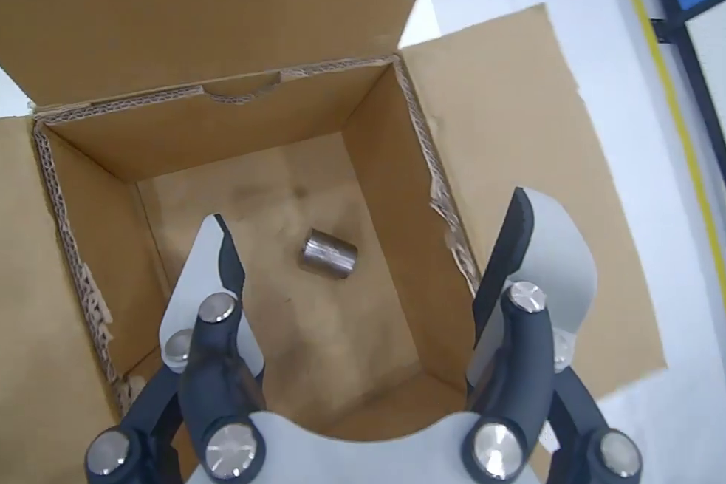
Q1. will need to grip the small metal cylinder, how wide is it
Give it in m.
A1. approx. 0.040 m

Q2. Estimate the physical length of the small metal cylinder from the picture. Give it in m.
A2. approx. 0.057 m

Q3. How much distance separates the camera from the small metal cylinder? Give it in m.
A3. approx. 0.356 m

